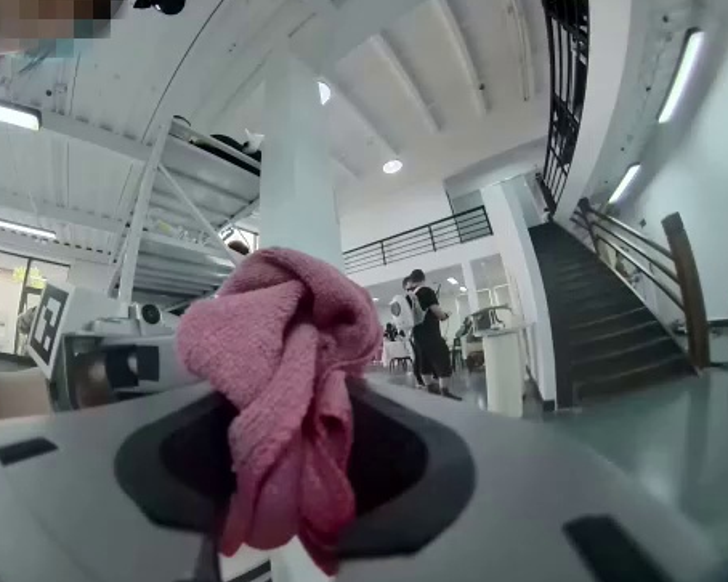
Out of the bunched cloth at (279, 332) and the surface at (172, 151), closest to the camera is the bunched cloth at (279, 332).
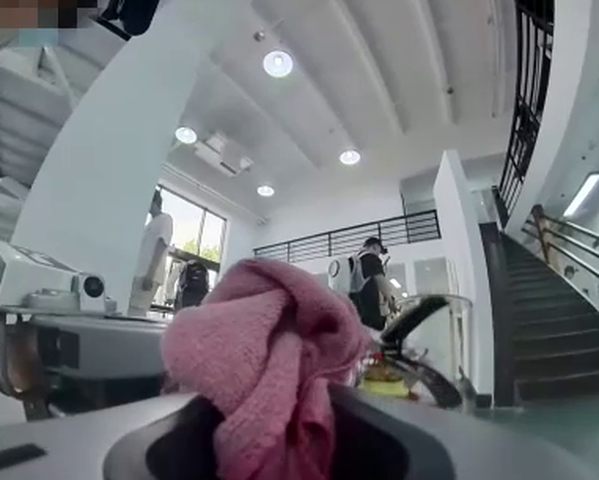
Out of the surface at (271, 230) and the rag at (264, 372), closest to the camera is the rag at (264, 372).
